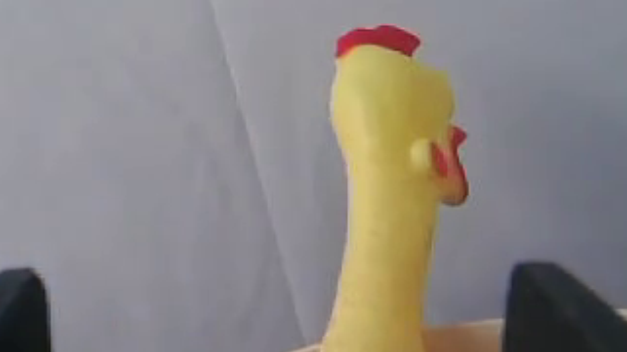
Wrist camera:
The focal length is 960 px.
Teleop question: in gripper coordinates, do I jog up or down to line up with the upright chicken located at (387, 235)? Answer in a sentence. For pointing at the upright chicken located at (387, 235), the required vertical shift in gripper coordinates is down.
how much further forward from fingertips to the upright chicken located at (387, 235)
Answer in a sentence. Counting only the direction the gripper points, the upright chicken located at (387, 235) is ahead of the jaw tips by 15.6 centimetres.
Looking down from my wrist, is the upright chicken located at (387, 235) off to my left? No
